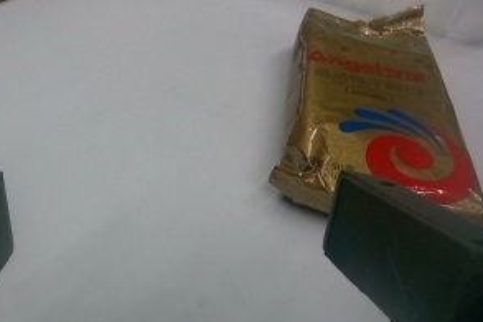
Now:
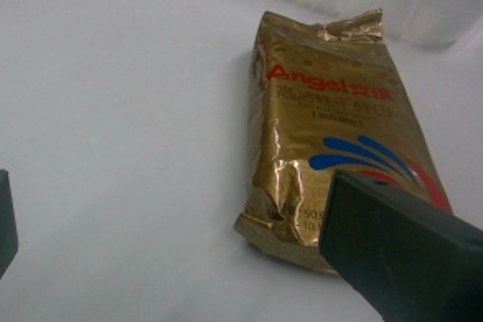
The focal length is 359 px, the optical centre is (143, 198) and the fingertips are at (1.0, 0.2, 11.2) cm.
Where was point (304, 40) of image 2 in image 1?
[344, 32]
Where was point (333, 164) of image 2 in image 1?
[361, 129]
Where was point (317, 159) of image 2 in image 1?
[347, 124]
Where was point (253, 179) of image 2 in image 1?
[287, 140]
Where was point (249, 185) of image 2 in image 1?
[284, 145]
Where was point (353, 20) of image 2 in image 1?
[395, 16]
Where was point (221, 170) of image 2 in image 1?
[260, 140]
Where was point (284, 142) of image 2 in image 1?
[317, 110]
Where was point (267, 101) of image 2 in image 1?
[305, 79]
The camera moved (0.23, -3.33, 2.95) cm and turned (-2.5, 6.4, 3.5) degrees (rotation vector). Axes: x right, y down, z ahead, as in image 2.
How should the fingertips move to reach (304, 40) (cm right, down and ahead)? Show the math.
Same point in image 1: (344, 32)
Lens distortion: small
With the camera's turn undone = (344, 32) rotated by (2.5, -6.4, -3.5) degrees = (287, 11)
Shift in y = 11 - 40 = -29 px
Pixels from centre = 11 - 198 = -187 px
Depth = (focal length * move down - pixels from centre * move ahead) / shift = (359 * (-3.33) - (-187) * 2.95) / (-29) = (-1195.47 - (-551.65)) / (-29) = -643.82 / (-29) = 22.2 cm
Right of the camera = (x - centre x) * depth / focal length = (304 - 143) * 22.2 / 359 = 10.0 cm
Down from the camera = (y - centre y) * depth / focal length = (40 - 198) * 22.2 / 359 = -9.8 cm
From the fingertips = (right, down, depth) - fingertips = (10.0, -9.8, 22.2) - (1.0, 0.2, 11.2) = (9.0, -10.0, 11.0) cm
Between the fingers? no
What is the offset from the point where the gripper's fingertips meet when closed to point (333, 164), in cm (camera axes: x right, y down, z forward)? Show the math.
Same point in image 1: (361, 129)
Lens distortion: small
With the camera's turn undone = (361, 129) rotated by (2.5, -6.4, -3.5) degrees = (306, 106)
Shift in y = 106 - 164 = -58 px
Pixels from centre = 106 - 198 = -92 px
Depth = (focal length * move down - pixels from centre * move ahead) / shift = (359 * (-3.33) - (-92) * 2.95) / (-58) = (-1195.47 - (-271.4)) / (-58) = -924.07 / (-58) = 15.9 cm
Right of the camera = (x - centre x) * depth / focal length = (333 - 143) * 15.9 / 359 = 8.4 cm
Down from the camera = (y - centre y) * depth / focal length = (164 - 198) * 15.9 / 359 = -1.5 cm
From the fingertips = (right, down, depth) - fingertips = (8.4, -1.5, 15.9) - (1.0, 0.2, 11.2) = (7.4, -1.7, 4.7) cm
Between the fingers? no
